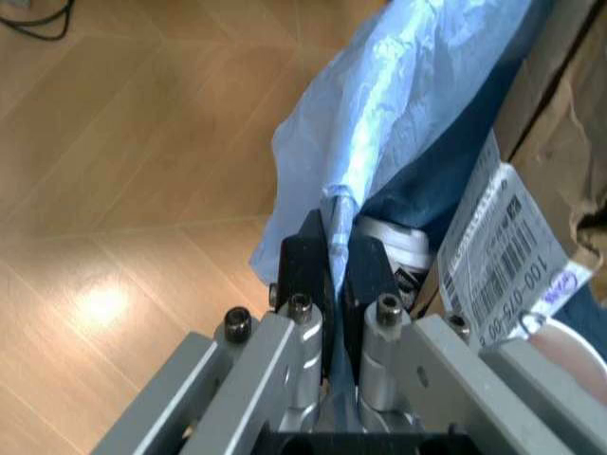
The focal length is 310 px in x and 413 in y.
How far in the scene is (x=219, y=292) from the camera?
0.793m

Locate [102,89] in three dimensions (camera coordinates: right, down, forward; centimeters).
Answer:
(-50.5, -27.0, 77.2)

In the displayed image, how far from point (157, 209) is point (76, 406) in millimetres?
374

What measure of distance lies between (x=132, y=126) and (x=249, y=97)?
32.0 cm

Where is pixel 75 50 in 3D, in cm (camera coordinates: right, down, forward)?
(-57.0, -34.1, 76.4)

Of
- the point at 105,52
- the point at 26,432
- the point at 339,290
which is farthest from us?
the point at 105,52

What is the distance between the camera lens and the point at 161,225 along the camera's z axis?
772mm

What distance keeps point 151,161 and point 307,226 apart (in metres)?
0.787

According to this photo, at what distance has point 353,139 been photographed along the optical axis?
0.311 feet

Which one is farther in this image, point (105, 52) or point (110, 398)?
point (105, 52)

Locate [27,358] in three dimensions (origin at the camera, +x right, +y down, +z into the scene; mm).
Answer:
(-596, 210, 659)

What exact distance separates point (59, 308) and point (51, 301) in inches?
0.76

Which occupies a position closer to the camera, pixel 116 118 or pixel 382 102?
pixel 382 102

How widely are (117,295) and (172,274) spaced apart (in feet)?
0.415

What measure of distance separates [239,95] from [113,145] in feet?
1.131

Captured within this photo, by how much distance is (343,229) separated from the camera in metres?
0.093

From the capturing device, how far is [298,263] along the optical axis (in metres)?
0.097

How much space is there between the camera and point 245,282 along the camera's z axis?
818 millimetres

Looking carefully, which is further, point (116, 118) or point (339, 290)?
point (116, 118)

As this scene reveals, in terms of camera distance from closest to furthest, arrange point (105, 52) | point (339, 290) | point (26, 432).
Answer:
point (339, 290) → point (26, 432) → point (105, 52)

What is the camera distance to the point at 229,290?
0.803 m

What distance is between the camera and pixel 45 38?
0.747 metres

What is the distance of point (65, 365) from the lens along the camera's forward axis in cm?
67.8
